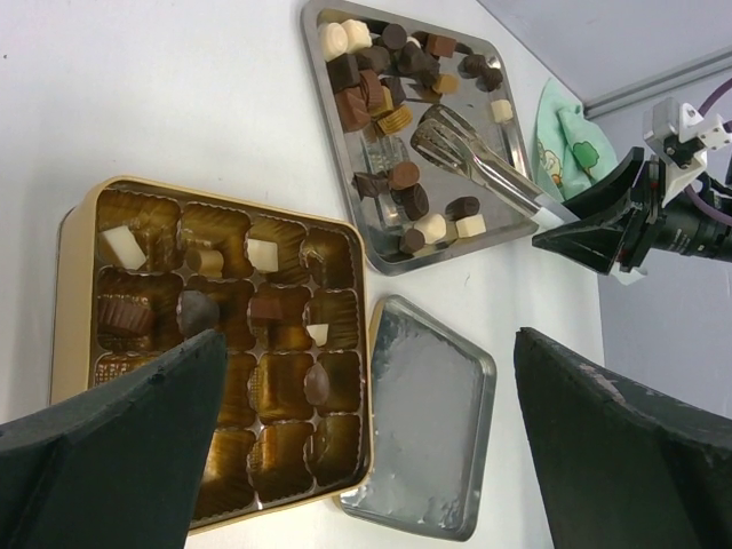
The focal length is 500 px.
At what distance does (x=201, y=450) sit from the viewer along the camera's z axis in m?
0.126

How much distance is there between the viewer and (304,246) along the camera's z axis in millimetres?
347

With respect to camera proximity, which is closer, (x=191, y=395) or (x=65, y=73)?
(x=191, y=395)

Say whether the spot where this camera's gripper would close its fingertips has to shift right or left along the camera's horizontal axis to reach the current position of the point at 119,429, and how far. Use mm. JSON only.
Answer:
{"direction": "left", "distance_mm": 44}

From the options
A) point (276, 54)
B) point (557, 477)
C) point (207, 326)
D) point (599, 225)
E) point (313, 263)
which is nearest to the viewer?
point (557, 477)

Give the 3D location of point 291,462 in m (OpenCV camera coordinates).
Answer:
(-0.046, 0.117, 0.307)

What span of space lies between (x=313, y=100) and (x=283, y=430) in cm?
27.3

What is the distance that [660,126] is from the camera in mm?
380

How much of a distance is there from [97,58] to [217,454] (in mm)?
250

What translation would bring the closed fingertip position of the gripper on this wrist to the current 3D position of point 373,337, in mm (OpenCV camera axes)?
(6, 35, 275)

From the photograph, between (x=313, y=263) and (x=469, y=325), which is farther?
(x=469, y=325)

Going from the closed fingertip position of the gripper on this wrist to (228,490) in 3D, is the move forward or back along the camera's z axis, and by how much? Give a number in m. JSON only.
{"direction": "forward", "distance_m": 0.129}

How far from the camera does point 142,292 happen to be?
0.271m

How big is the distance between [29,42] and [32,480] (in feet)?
0.995

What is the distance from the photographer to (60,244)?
274 mm

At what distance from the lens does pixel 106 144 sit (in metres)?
0.300

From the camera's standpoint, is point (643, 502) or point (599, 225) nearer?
point (643, 502)

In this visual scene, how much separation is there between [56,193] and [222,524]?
201 millimetres

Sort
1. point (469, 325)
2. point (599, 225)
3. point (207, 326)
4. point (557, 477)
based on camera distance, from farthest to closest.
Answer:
point (469, 325), point (599, 225), point (207, 326), point (557, 477)

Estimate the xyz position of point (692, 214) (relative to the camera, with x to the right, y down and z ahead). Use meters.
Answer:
(0.285, -0.052, 0.422)

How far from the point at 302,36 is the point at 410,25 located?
15.1 centimetres

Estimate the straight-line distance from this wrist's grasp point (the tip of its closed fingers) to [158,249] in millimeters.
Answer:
176

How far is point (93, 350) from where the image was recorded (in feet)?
0.732

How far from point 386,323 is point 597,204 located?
241mm

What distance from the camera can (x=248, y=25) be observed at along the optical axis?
389 millimetres

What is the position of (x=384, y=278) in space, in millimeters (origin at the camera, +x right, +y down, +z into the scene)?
(17, 4, 451)

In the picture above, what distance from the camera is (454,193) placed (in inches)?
21.54
